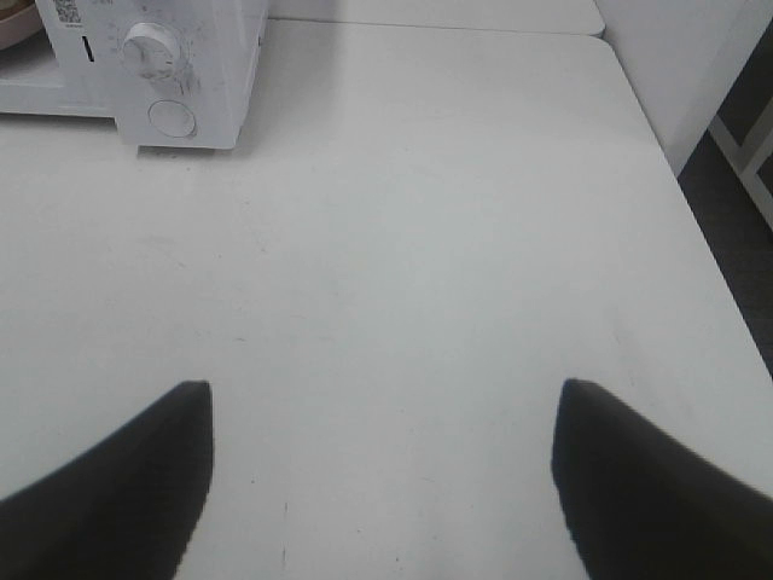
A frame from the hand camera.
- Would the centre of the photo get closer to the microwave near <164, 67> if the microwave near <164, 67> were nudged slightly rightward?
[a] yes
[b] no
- [a]
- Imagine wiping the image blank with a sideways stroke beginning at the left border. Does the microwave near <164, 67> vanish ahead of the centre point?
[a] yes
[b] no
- [a]
